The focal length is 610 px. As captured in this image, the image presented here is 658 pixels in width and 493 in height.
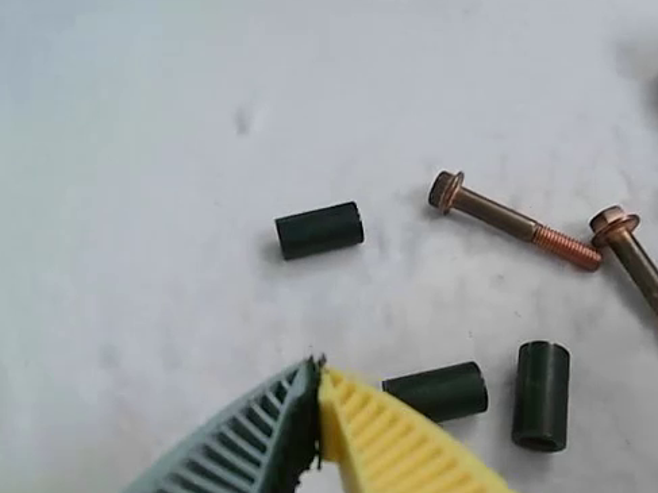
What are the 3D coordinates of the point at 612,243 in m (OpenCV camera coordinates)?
(0.117, -0.001, 0.246)

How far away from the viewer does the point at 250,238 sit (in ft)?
0.92

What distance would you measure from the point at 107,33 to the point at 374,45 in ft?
0.53

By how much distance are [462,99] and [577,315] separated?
0.13 m

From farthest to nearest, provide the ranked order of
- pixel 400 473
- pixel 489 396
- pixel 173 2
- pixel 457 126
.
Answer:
pixel 173 2, pixel 457 126, pixel 489 396, pixel 400 473

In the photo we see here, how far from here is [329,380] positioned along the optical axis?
12.7 cm

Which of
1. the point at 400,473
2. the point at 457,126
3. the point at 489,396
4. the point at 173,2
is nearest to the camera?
the point at 400,473

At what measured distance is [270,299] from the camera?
0.857 ft

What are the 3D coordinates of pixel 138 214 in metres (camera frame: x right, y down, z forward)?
(-0.090, -0.015, 0.294)

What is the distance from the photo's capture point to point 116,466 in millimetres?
230

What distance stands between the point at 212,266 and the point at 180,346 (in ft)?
0.13

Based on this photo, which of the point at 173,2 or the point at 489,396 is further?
the point at 173,2

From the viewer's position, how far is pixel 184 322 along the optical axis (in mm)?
259

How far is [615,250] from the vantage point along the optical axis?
246 millimetres

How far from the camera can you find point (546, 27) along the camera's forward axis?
1.105 ft

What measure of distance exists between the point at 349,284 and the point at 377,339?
0.03 metres

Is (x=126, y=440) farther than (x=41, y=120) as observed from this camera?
No

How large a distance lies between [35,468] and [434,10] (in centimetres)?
30.5

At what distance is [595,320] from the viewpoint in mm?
236

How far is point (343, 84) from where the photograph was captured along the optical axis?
332 mm

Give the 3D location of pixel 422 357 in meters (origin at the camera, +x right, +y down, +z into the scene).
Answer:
(0.037, 0.044, 0.240)

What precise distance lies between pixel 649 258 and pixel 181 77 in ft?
0.84

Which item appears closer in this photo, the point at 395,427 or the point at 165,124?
the point at 395,427
